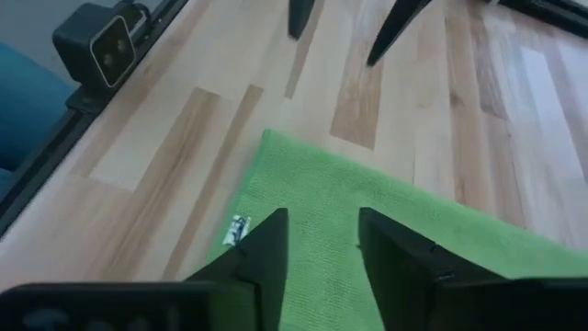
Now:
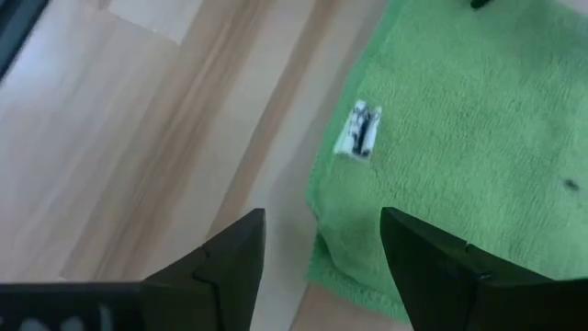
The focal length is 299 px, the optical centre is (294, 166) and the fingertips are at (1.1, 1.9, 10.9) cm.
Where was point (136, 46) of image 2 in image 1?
[105, 196]
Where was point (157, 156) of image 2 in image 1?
[114, 261]
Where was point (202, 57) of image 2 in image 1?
[141, 208]
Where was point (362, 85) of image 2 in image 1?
[239, 206]
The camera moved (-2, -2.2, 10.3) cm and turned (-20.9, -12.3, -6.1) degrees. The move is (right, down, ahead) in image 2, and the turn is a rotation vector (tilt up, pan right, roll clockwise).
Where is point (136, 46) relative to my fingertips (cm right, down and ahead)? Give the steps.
Same point in image 1: (105, 196)
Lens distortion: too large to triangulate
Depth by eye ≈ 12.1 cm
Right of the camera = (x - centre x) × depth / focal length = (136 - 294) × 12.1 / 299 = -6.4 cm
Down from the camera = (y - centre y) × depth / focal length = (46 - 166) × 12.1 / 299 = -4.9 cm
From the fingertips = (right, down, depth) - fingertips = (-6.4, -4.9, 12.1) - (1.1, 1.9, 10.9) = (-7.5, -6.8, 1.2) cm
Between the fingers? no
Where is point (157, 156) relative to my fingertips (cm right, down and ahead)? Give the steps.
Same point in image 1: (114, 261)
Lens distortion: small, but the point shifts too little to triangulate reliably
Depth by eye ≈ 11.6 cm
Right of the camera = (x - centre x) × depth / focal length = (157 - 294) × 11.6 / 299 = -5.3 cm
Down from the camera = (y - centre y) × depth / focal length = (156 - 166) × 11.6 / 299 = -0.4 cm
From the fingertips = (right, down, depth) - fingertips = (-5.3, -0.4, 11.6) - (1.1, 1.9, 10.9) = (-6.4, -2.3, 0.7) cm
Between the fingers? no
